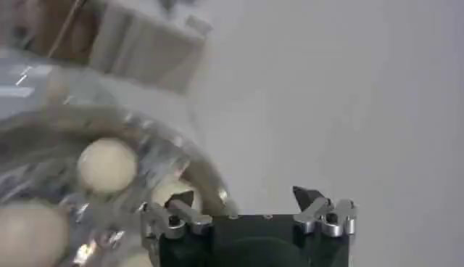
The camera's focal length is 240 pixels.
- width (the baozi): 6.9 centimetres.
